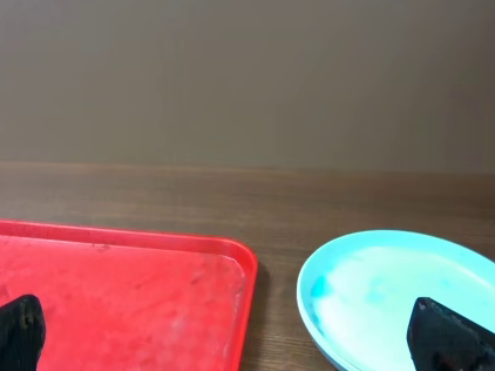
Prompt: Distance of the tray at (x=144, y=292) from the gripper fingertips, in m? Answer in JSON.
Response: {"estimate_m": 0.300}

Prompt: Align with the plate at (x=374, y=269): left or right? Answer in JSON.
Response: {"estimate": "right"}

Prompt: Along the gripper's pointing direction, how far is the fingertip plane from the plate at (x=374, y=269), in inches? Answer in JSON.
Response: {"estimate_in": 9.1}

